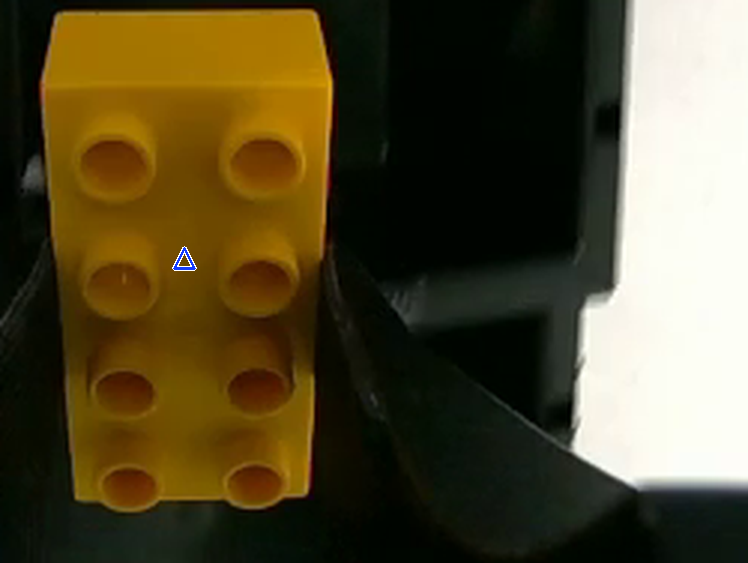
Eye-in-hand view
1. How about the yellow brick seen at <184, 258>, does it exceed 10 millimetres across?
Yep.
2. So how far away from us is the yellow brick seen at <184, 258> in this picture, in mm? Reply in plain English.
The camera is 134 millimetres from the yellow brick seen at <184, 258>.
